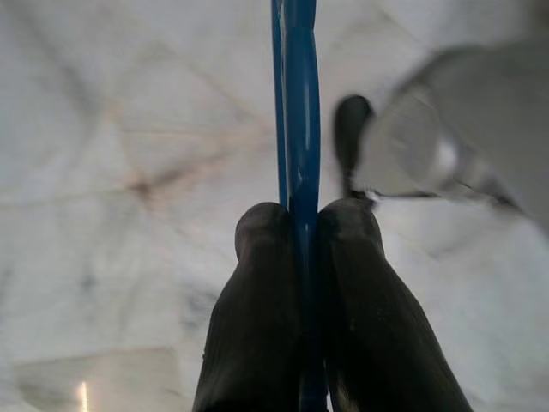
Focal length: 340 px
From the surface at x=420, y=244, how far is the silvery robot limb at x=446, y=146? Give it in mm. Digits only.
423
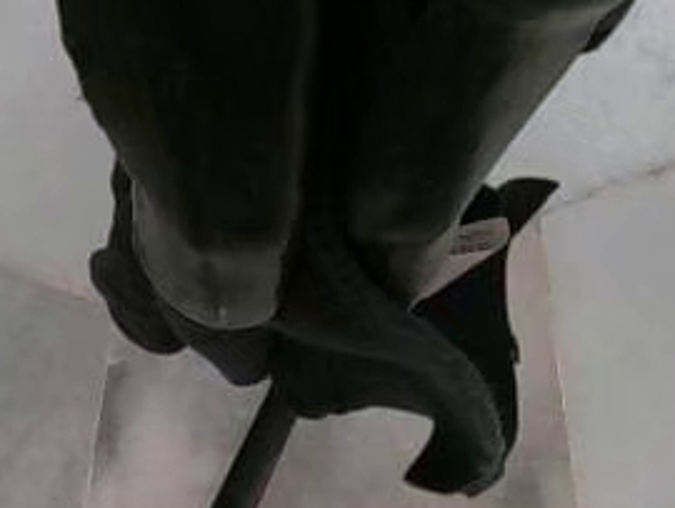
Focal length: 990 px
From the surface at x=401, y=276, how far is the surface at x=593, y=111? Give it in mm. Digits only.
572
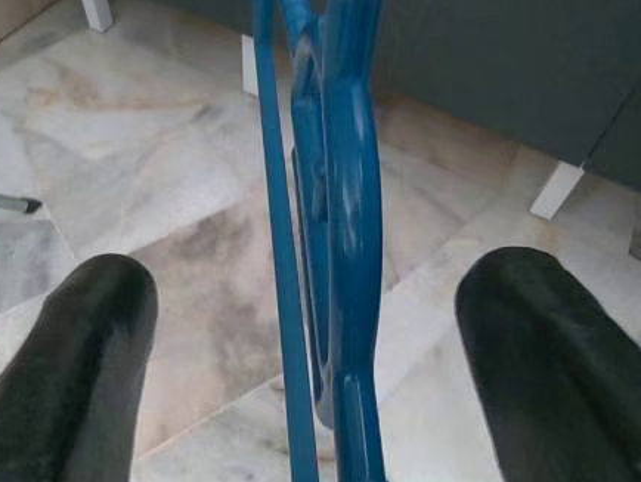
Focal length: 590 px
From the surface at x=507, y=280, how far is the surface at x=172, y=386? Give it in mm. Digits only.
756
